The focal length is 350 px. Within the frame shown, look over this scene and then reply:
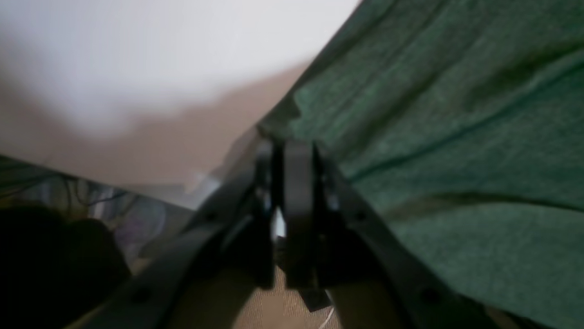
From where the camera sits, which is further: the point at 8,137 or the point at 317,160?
the point at 8,137

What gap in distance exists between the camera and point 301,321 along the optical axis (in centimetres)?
98.2

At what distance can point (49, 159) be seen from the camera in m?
0.20

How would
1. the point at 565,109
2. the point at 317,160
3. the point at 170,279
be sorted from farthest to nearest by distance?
the point at 565,109 > the point at 317,160 > the point at 170,279

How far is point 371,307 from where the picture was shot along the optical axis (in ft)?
0.24

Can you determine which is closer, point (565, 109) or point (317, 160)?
point (317, 160)

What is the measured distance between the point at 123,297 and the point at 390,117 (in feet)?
0.45

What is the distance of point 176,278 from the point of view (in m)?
0.07

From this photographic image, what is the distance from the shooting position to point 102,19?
188 mm

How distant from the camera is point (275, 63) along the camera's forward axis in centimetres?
18.0

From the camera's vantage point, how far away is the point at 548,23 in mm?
159

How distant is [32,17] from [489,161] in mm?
249

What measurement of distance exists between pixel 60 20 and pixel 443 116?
0.20 metres

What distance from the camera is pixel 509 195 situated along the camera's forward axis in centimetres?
17.4

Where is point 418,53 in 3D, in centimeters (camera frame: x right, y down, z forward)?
(5.8, -5.1, 16.5)

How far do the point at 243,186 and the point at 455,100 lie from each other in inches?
4.45

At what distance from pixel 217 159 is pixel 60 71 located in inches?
3.95

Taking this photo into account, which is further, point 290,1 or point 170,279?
point 290,1

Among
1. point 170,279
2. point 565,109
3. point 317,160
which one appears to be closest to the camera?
point 170,279

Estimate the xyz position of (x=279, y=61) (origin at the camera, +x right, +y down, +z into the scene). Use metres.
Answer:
(-0.007, -0.052, 0.179)

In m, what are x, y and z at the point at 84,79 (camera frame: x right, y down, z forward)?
(-0.114, -0.046, 0.192)

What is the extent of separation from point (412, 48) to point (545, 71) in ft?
0.19

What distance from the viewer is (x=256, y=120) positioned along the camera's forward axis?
183 mm
